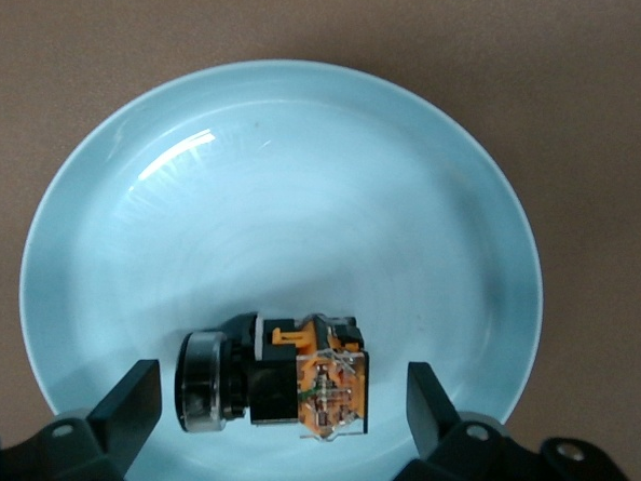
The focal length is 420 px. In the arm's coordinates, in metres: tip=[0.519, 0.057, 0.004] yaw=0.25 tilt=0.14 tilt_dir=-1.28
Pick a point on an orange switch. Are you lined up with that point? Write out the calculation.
Orange switch: at (285, 382)
Spot straight below the gripper: (283, 384)
Offset right in the picture ~ 0.002 m
Offset up in the picture ~ 0.014 m
Picture right, in the arm's axes = (cos(yaw), sin(yaw)) = (cos(0.25), sin(0.25)) = (0.969, 0.247)
Picture up, in the arm's axes = (-sin(yaw), cos(yaw)) = (-0.247, 0.969)
Move = offset right * picture right + offset up * picture up = 0.002 * (0.969, 0.247) + 0.014 * (-0.247, 0.969) = (-0.002, 0.014) m
Goal = tip + move = (0.519, 0.057) + (-0.002, 0.014) = (0.517, 0.071) m
Distance to move = sqrt((-0.002)**2 + 0.014**2) = 0.014 m
Lined up (within 0.02 m)? 0.014 < 0.02, so yes
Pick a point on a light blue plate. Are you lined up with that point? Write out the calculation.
Light blue plate: at (285, 178)
Spot straight below the gripper: (283, 384)
Offset right in the picture ~ 0.003 m
Offset up in the picture ~ 0.080 m
Picture right, in the arm's axes = (cos(yaw), sin(yaw)) = (cos(0.25), sin(0.25)) = (0.969, 0.247)
Picture up, in the arm's axes = (-sin(yaw), cos(yaw)) = (-0.247, 0.969)
Move = offset right * picture right + offset up * picture up = 0.003 * (0.969, 0.247) + 0.080 * (-0.247, 0.969) = (-0.017, 0.078) m
Goal = tip + move = (0.519, 0.057) + (-0.017, 0.078) = (0.502, 0.135) m
Distance to move = sqrt((-0.017)**2 + 0.078**2) = 0.080 m
Lined up (within 0.02 m)? 0.080 >= 0.02, so no
